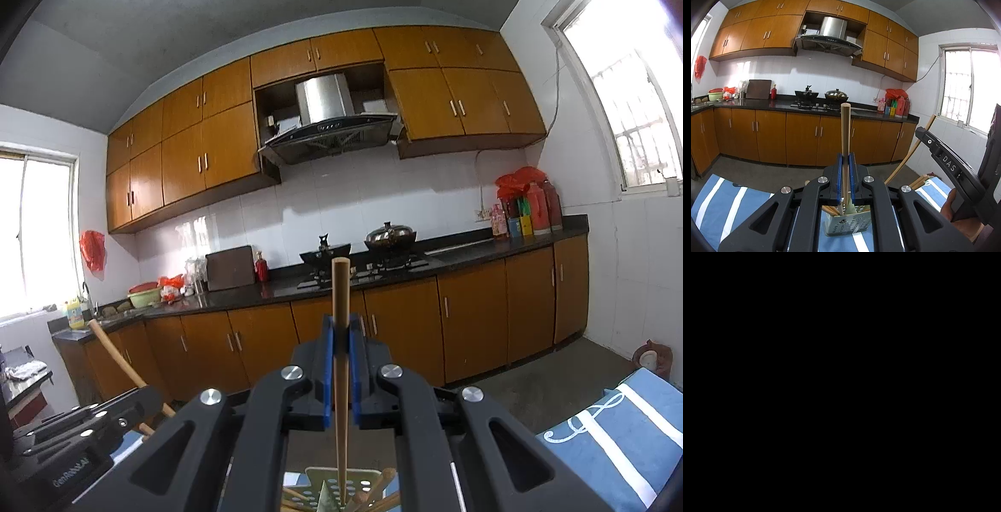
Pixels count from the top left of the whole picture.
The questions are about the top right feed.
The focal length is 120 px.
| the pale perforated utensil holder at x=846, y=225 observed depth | 21.9 cm |
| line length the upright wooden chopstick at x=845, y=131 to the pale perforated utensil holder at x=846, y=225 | 26.9 cm |
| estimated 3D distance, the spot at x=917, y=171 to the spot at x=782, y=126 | 208.7 cm |
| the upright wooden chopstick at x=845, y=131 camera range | 10.1 cm |
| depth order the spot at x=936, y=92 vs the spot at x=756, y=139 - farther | The spot at x=936, y=92 |
